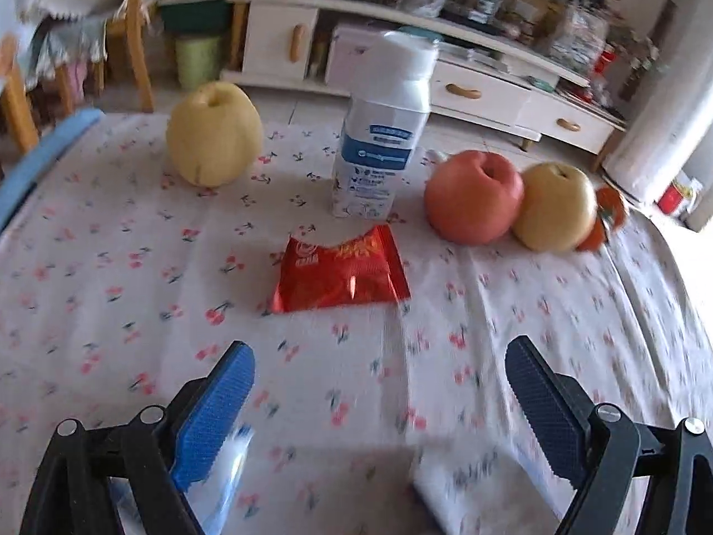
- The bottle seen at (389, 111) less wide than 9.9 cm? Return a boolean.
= True
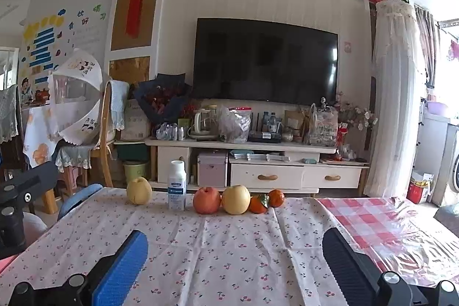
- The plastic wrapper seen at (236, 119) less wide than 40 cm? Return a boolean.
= True
